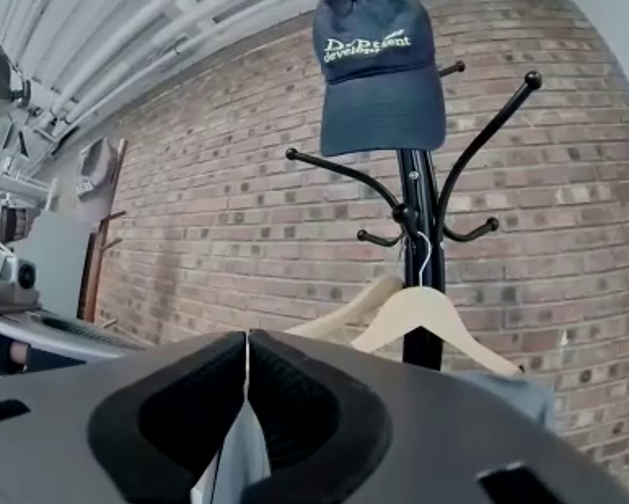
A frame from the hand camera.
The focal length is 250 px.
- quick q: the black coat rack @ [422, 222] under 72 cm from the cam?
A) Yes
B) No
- A)
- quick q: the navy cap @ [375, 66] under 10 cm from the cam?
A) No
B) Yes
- A)
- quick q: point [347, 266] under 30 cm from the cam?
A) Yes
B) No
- B)
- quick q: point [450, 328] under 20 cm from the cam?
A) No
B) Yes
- A)
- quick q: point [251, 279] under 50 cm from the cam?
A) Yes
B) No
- B)
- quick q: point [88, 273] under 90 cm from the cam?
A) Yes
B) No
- B)
